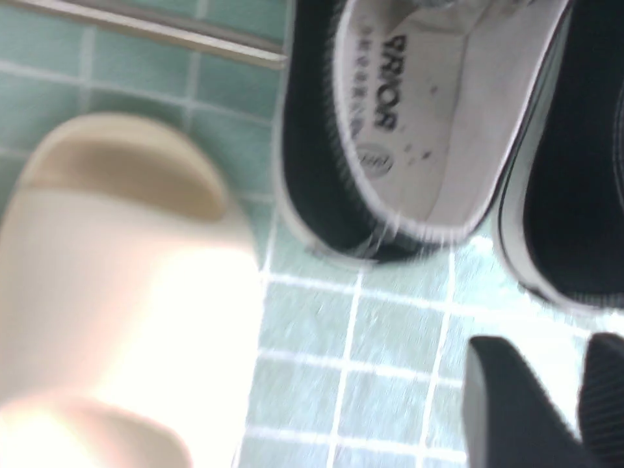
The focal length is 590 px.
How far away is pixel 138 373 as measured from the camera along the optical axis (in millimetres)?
215

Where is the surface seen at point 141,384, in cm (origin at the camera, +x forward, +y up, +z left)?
(21.4, -5.5, 6.2)

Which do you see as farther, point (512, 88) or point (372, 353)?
point (372, 353)

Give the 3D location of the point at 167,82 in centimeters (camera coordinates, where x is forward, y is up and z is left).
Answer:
(27.6, 7.1, 6.8)

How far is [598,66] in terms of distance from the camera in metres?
0.178

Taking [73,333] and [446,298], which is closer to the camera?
[73,333]

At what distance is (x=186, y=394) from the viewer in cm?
22.1

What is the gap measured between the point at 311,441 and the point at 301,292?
0.237 feet

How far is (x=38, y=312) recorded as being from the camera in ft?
0.708

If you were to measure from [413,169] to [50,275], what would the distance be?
0.142 meters

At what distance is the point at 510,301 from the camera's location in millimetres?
301

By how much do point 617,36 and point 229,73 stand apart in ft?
0.548

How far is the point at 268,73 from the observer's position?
0.282m

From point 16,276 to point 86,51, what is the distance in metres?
0.112

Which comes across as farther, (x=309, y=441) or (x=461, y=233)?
(x=309, y=441)

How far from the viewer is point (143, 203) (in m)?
0.251

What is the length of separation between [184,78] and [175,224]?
0.074 metres

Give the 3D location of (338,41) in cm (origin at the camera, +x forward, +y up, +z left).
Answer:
(16.4, 5.3, -0.7)

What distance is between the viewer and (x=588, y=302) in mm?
198

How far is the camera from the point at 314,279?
0.286 metres

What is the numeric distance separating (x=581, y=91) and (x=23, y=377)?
20.9 centimetres
